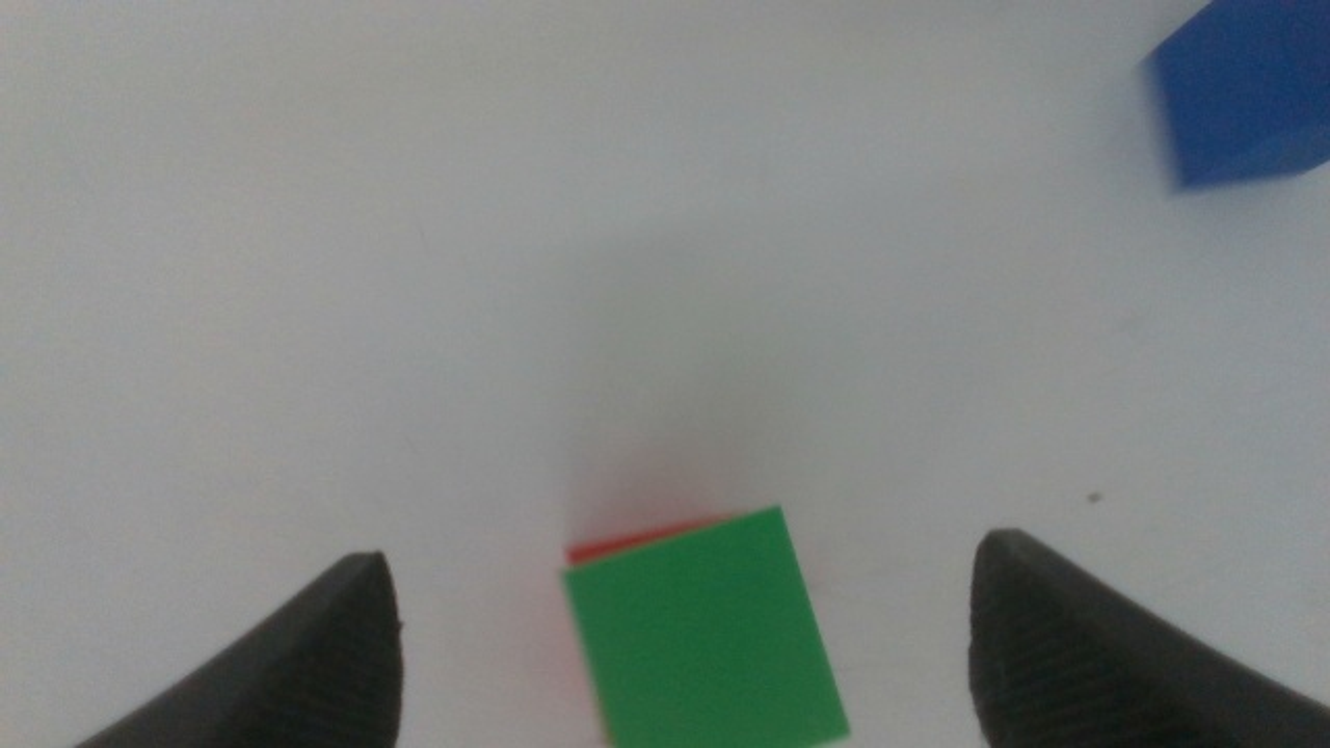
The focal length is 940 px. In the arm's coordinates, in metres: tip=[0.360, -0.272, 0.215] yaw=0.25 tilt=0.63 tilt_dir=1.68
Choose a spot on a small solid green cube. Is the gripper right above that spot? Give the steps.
Small solid green cube: pixel (709, 663)
Spot straight below the gripper: (661, 608)
Offset right in the image ≈ 0.010 m
Offset up in the image ≈ -0.011 m
Image right, in the arm's axes = (cos(yaw), sin(yaw)) = (cos(0.25), sin(0.25)) = (0.969, 0.247)
Image up, in the arm's axes = (-sin(yaw), cos(yaw)) = (-0.247, 0.969)
Move = offset right × image right + offset up × image up = 0.010 × (0.969, 0.247) + (-0.011) × (-0.247, 0.969) = (0.012, -0.008) m
Target = tip + move = (0.360, -0.272) + (0.012, -0.008) = (0.372, -0.280) m
Length of the move = √(0.012² + (-0.008)²) = 0.014 m
Lined up (within 0.02 m)? 0.014 < 0.02, so yes
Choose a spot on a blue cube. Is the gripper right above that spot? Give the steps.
Blue cube: pixel (1239, 63)
Spot straight below the gripper: (661, 608)
Offset right in the image ≈ 0.196 m
Offset up in the image ≈ 0.162 m
Image right, in the arm's axes = (cos(yaw), sin(yaw)) = (cos(0.25), sin(0.25)) = (0.969, 0.247)
Image up, in the arm's axes = (-sin(yaw), cos(yaw)) = (-0.247, 0.969)
Move = offset right × image right + offset up × image up = 0.196 × (0.969, 0.247) + 0.162 × (-0.247, 0.969) = (0.150, 0.205) m
Target = tip + move = (0.360, -0.272) + (0.150, 0.205) = (0.510, -0.067) m
Length of the move = √(0.150² + 0.205²) = 0.254 m
Lined up (within 0.02 m)? 0.254 ≥ 0.02, so no
